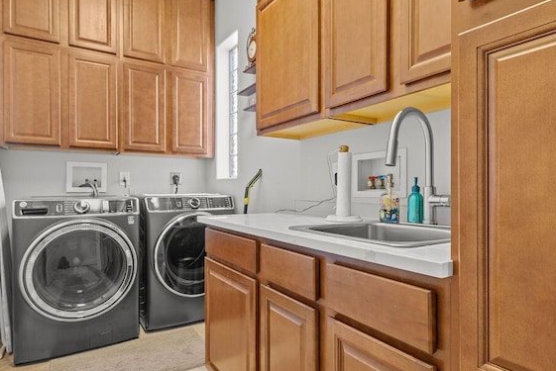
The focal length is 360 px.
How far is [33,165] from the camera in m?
2.89

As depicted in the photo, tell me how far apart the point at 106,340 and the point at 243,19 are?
2561 millimetres

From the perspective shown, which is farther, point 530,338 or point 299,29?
point 299,29

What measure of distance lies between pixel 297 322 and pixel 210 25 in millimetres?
2987

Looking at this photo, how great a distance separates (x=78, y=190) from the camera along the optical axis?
3025mm

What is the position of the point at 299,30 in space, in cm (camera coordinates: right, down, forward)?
(10, -71, 166)

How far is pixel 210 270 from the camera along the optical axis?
181 centimetres

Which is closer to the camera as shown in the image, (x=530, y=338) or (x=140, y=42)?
(x=530, y=338)

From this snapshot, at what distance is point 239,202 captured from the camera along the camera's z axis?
3001 mm

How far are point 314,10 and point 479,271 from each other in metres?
1.31

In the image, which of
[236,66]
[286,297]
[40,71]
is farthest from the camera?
[236,66]

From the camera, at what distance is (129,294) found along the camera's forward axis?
251 centimetres

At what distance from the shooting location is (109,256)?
2455mm

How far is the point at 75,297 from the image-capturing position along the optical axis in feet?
7.67

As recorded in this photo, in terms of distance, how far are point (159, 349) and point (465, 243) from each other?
7.29ft

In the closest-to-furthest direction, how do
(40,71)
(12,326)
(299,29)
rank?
(299,29) → (12,326) → (40,71)

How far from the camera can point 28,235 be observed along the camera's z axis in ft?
7.11

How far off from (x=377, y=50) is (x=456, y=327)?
945 mm

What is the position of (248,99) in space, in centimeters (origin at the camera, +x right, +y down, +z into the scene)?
(-23, -66, 282)

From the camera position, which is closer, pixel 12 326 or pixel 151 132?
pixel 12 326

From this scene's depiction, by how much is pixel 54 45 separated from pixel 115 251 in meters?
1.60

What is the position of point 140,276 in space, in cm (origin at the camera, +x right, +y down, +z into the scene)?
(-103, 68, 273)

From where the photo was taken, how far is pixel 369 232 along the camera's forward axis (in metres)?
1.53
